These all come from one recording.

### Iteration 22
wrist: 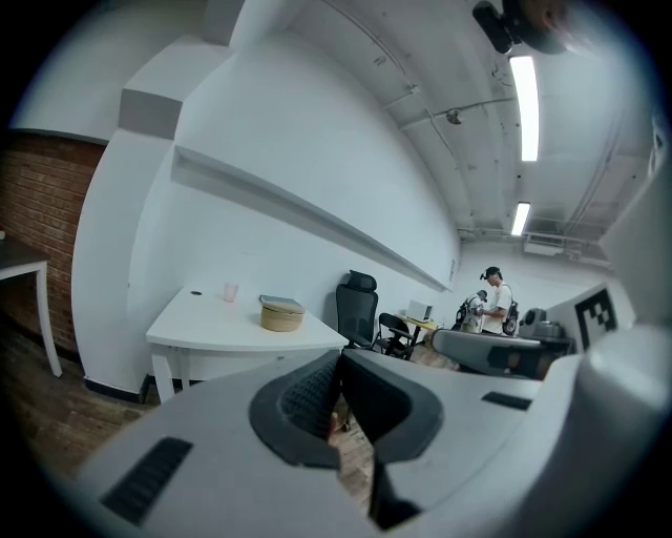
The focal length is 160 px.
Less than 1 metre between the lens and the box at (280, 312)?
yes
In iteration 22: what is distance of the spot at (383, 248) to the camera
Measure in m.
~1.76 metres

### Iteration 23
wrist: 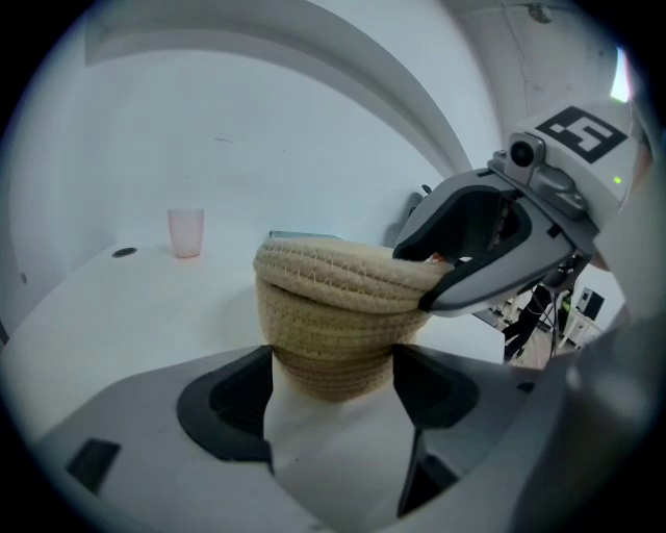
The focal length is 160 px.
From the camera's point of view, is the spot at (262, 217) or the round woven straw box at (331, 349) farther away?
the spot at (262, 217)
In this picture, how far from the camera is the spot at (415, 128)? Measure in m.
~0.63 metres

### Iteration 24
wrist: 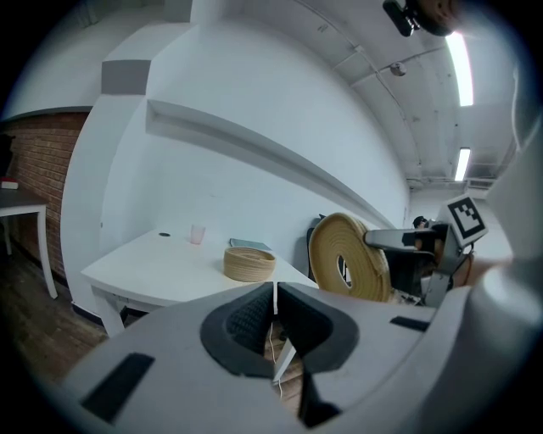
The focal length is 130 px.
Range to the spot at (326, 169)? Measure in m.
~1.02 metres
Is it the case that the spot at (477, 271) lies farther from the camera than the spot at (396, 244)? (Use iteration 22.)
yes
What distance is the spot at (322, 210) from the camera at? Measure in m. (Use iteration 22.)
~1.14 metres
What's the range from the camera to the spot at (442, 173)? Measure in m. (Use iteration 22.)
~2.25 metres
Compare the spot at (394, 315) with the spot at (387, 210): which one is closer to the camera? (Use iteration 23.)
the spot at (394, 315)
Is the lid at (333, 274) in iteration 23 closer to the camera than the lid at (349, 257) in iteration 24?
yes
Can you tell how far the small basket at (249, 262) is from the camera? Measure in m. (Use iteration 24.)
~0.42 metres
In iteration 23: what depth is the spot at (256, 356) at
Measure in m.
~0.06 metres
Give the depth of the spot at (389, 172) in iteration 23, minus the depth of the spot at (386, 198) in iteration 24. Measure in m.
-1.16 metres
